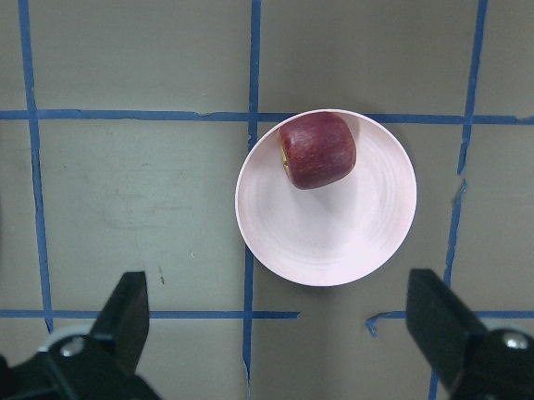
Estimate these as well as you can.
The end effector reaches the apple with its fingertips after moving 5.1 centimetres right, 0.8 centimetres up and 25.1 centimetres forward.
The Euclidean distance from the gripper fingertips to the plate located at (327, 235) is 35.2 centimetres.
